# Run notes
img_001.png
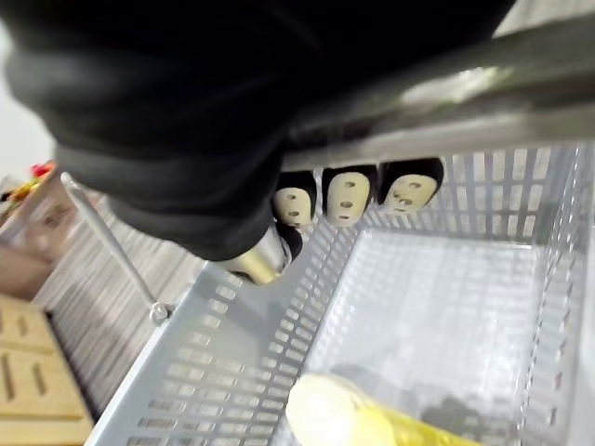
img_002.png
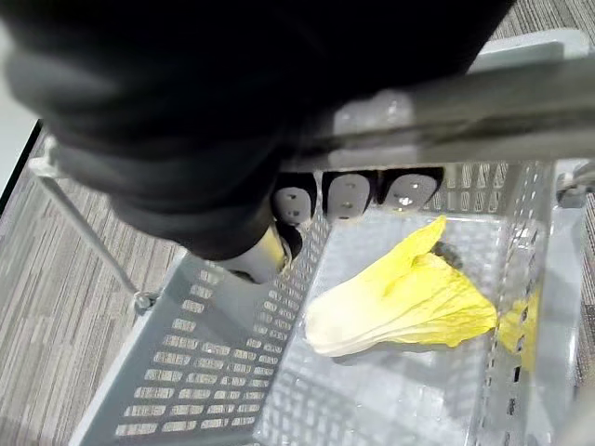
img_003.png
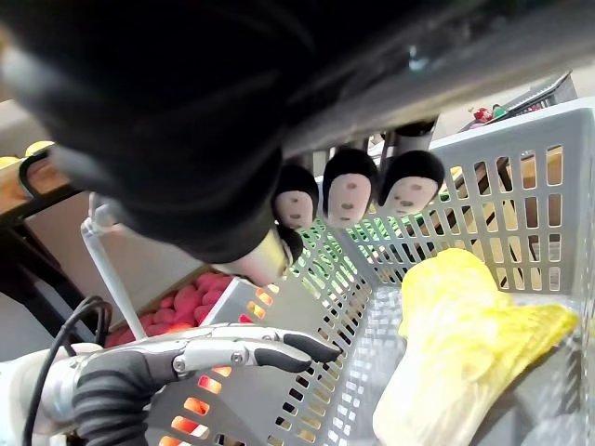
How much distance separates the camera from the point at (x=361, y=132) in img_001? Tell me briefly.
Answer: Looks like 60 mm.
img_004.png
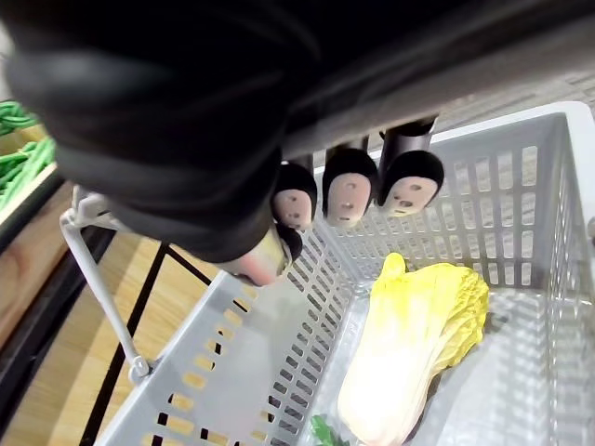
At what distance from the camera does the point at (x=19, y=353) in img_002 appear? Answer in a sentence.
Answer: I'd say 1187 mm.
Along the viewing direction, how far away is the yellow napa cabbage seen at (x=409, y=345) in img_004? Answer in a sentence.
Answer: I'd say 277 mm.
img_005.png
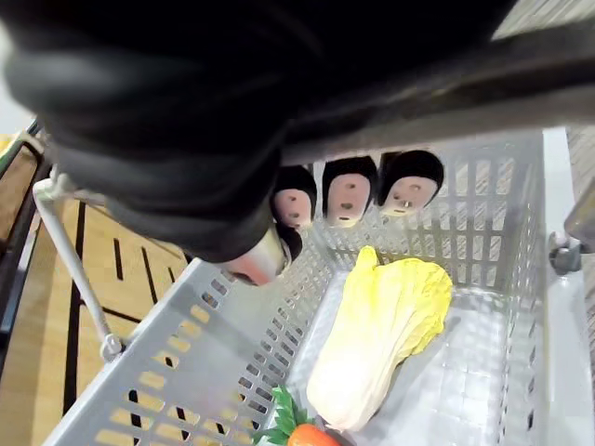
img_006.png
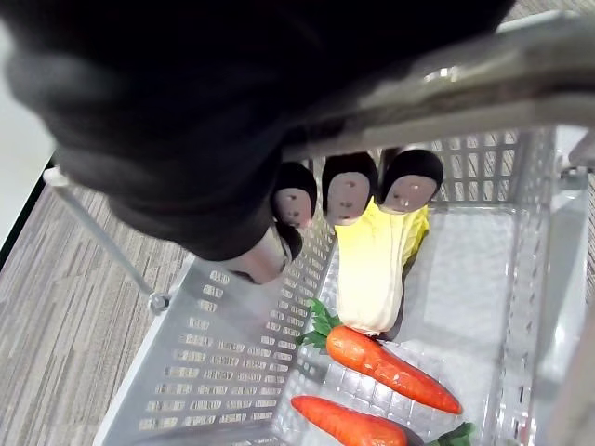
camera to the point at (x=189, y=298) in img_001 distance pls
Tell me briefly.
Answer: Depth: 199 mm.
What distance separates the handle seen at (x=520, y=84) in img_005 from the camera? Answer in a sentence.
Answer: The depth is 44 mm.
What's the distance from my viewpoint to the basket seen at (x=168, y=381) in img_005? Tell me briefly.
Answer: Estimated at 214 mm.
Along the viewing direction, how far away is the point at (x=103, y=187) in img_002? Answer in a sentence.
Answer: It's about 65 mm away.
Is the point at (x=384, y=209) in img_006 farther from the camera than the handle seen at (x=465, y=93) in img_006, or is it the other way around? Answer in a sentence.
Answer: The point at (x=384, y=209) in img_006 is the more distant one.
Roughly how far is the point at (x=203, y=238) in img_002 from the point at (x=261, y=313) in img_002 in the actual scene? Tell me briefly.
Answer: Straight line: 251 mm.
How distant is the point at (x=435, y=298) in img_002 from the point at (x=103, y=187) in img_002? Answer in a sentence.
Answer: I'd say 277 mm.
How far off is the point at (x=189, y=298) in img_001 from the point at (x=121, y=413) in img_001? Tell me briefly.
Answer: About 77 mm, straight-line.
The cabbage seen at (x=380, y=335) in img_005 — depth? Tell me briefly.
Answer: Around 276 mm.
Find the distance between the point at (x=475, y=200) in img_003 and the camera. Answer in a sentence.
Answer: The depth is 253 mm.
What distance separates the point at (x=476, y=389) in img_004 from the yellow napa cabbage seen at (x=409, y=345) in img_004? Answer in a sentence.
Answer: I get 69 mm.
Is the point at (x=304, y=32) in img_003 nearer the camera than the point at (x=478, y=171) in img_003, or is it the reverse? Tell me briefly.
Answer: Looks like the point at (x=304, y=32) in img_003.
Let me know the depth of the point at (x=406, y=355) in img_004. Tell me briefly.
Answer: 275 mm from the camera.
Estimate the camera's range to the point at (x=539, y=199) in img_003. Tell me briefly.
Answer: About 225 mm from the camera.
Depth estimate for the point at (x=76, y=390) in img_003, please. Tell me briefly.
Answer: Depth: 190 mm.
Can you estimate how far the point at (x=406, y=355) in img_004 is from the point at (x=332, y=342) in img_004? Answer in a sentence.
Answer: They're about 98 mm apart.
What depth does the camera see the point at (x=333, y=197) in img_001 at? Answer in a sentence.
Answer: That's 94 mm.
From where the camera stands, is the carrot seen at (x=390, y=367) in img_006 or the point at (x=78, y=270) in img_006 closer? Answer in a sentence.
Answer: The carrot seen at (x=390, y=367) in img_006 is nearer.
